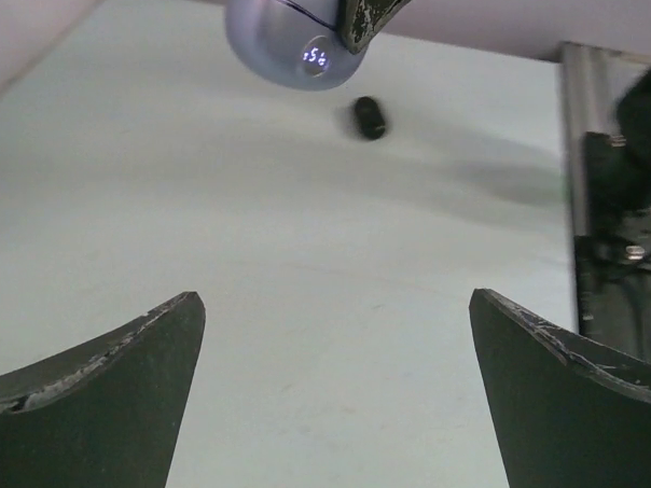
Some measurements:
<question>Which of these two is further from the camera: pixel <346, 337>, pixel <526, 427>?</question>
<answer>pixel <346, 337></answer>
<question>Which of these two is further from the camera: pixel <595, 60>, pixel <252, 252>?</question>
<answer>pixel <595, 60></answer>
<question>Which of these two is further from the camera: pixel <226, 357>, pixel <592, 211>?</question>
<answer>pixel <592, 211></answer>
